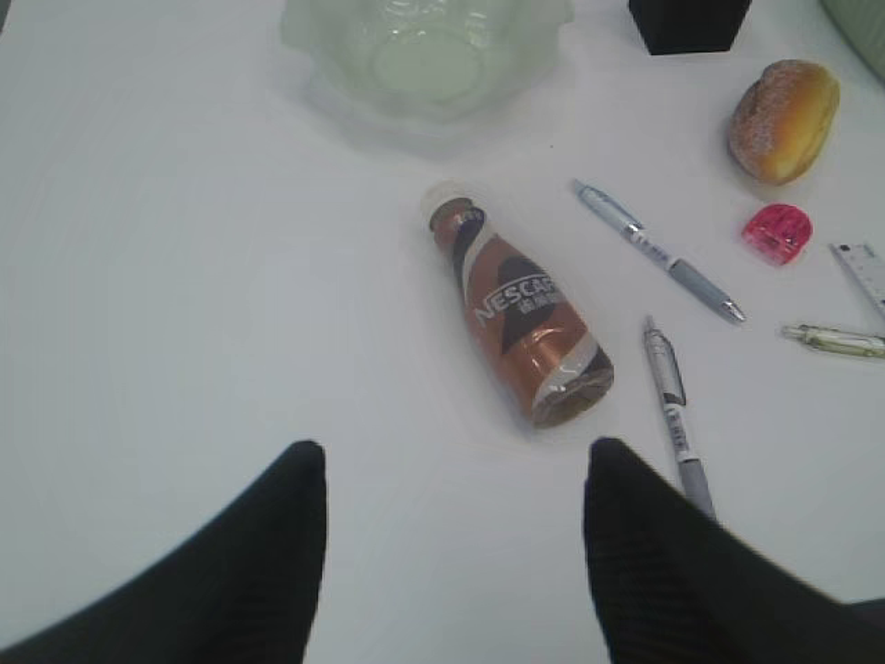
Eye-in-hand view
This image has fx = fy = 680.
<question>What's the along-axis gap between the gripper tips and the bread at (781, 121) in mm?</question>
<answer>381 millimeters</answer>
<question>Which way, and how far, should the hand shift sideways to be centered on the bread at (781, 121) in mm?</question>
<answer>224 millimeters to the right</answer>
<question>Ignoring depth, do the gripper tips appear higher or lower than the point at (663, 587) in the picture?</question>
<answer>higher</answer>
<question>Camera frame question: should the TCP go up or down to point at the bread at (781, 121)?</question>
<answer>up</answer>
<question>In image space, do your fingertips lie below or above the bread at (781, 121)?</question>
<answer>below</answer>
